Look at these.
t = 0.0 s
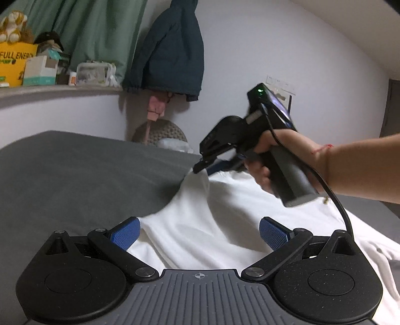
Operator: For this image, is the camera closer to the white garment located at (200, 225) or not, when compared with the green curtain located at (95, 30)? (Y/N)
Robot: Y
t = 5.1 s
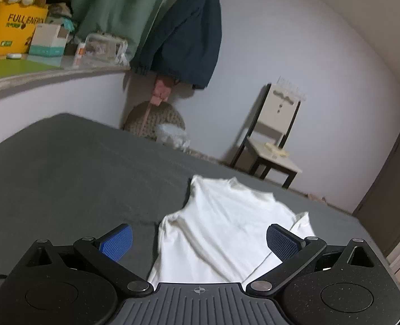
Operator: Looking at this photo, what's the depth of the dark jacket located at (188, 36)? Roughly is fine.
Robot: 109 centimetres
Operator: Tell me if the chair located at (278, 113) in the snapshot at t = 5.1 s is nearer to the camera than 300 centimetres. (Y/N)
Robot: Y
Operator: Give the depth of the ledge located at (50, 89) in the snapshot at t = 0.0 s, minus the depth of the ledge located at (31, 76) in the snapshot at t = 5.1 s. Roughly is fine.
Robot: 7 centimetres
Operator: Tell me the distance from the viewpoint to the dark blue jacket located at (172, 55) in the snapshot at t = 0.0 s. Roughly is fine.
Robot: 100 centimetres
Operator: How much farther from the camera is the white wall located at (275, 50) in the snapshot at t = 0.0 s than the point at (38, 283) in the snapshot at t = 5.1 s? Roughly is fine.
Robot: 125 centimetres
